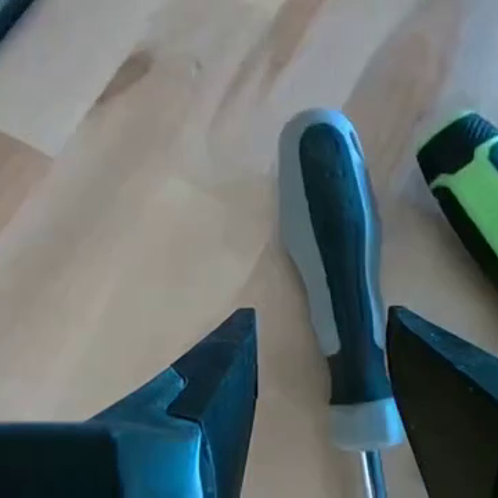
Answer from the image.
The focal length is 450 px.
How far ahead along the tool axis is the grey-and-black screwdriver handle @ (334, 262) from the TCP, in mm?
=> 22 mm.
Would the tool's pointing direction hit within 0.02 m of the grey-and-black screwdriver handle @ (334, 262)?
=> Yes.
